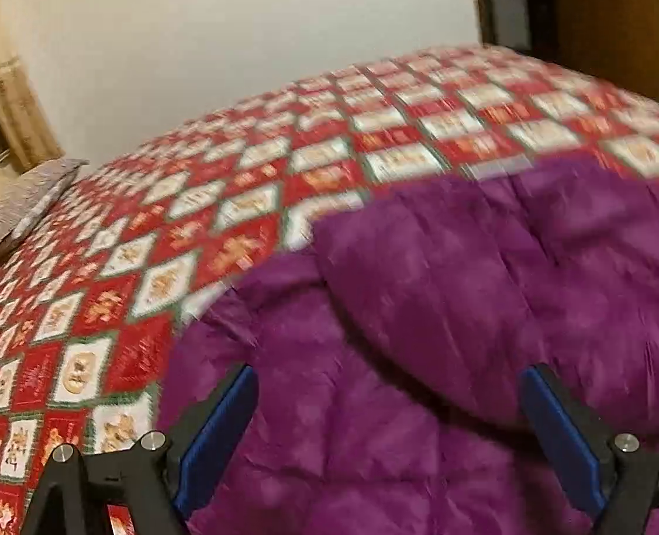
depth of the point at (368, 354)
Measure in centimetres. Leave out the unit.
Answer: 19.7
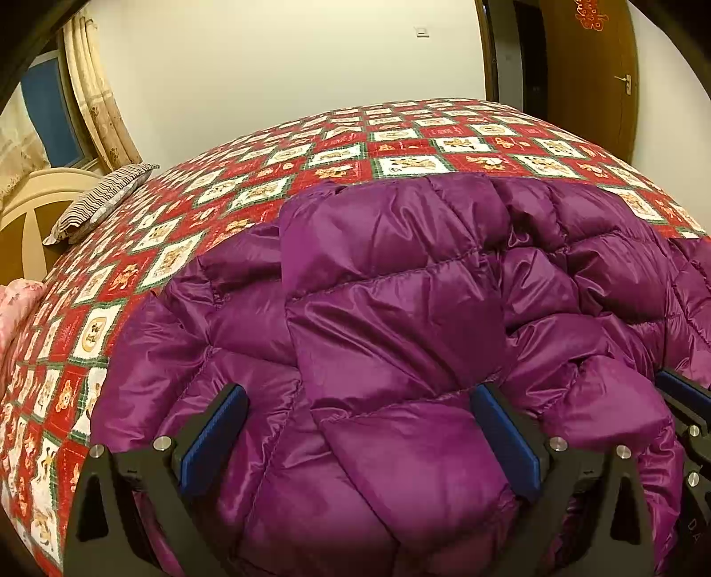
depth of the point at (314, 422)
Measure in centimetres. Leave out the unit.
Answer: 9.6
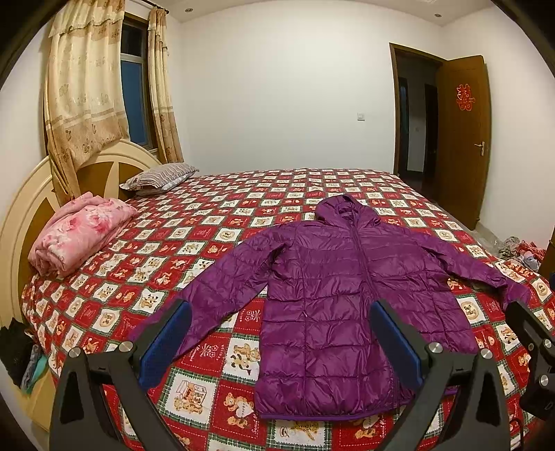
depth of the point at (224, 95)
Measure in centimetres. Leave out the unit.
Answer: 195.4
